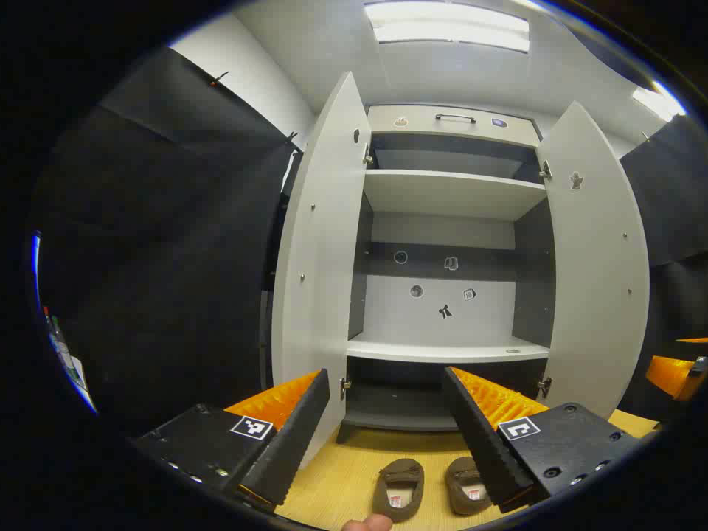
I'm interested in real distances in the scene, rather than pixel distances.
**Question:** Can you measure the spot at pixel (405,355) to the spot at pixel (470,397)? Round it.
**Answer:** approximately 14 in

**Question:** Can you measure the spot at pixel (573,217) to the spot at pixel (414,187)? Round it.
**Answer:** approximately 16 in

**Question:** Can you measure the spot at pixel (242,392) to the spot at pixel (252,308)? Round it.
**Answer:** approximately 20 in

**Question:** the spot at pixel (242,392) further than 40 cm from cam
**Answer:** yep

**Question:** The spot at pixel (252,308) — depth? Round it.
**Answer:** approximately 44 in

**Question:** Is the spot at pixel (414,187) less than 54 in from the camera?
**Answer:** yep

